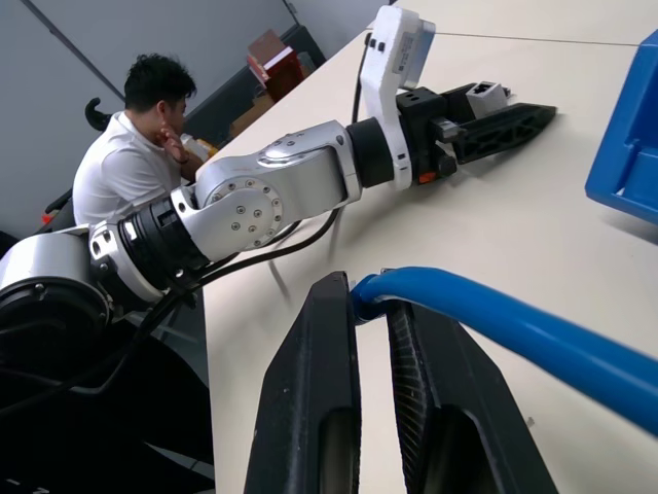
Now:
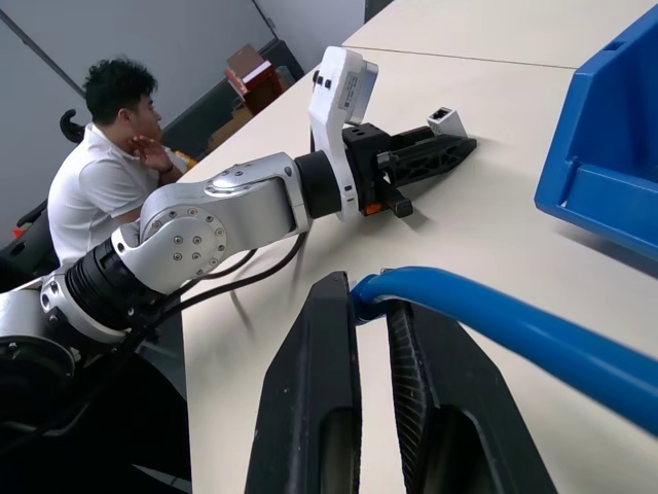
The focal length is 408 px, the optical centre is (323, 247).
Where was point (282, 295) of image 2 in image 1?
[320, 265]
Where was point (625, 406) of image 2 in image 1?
on the gripper
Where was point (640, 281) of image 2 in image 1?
out of view
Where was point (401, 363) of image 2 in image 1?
on the gripper
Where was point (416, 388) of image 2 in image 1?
on the gripper
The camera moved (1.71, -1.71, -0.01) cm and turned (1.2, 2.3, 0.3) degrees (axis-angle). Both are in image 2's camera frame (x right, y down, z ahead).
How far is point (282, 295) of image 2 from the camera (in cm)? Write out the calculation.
Match in image 1: (320, 265)
Lens distortion: small
Corrected for the turn = (320, 265) rotated by (-1.2, -2.3, -0.3) degrees = (304, 274)
Shift in x = 304 - 282 = 22 px
Pixels from centre = 304 - 323 = -19 px
Depth = (focal length × move right - pixels from centre × move ahead) / shift = (408 × 1.71 - (-19) × (-0.01)) / 22 = (697.68 - 0.19) / 22 = 697.49 / 22 = 31.7 cm
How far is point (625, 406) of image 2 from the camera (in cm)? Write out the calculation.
Match in image 1: it moves with the camera, so can't triangulate
Depth ≈ 4.4 cm
